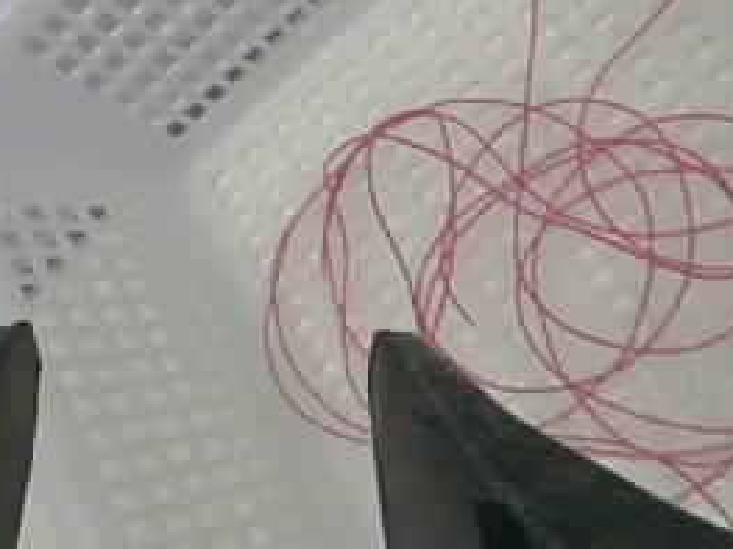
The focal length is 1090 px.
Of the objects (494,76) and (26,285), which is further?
(494,76)

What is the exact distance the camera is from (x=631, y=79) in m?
0.343

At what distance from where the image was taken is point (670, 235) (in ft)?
1.092

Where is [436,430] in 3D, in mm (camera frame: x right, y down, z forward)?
(7, 15, 108)

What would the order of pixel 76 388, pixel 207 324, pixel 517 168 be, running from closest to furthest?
pixel 76 388 → pixel 517 168 → pixel 207 324

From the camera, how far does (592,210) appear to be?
1.129 ft

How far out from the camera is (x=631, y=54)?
13.51 inches

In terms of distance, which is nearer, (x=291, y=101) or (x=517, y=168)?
(x=517, y=168)

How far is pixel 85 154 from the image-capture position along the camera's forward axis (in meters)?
0.377

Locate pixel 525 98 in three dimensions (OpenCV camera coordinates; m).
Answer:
(0.050, -0.056, 0.353)

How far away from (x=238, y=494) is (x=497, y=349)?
3.67 inches

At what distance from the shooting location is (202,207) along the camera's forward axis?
15.99 inches

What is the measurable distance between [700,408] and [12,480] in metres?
0.235

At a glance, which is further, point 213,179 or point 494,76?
point 213,179

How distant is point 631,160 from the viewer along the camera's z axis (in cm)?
34.0

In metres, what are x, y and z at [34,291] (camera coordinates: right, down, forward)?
(-0.104, 0.005, 0.333)

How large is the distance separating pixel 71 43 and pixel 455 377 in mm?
264

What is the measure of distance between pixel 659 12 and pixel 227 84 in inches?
5.82

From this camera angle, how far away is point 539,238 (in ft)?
1.141

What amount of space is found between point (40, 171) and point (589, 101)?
7.10 inches

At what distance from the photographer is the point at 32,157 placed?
360 millimetres

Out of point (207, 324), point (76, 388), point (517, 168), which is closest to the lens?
point (76, 388)

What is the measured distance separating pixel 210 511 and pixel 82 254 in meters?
0.095
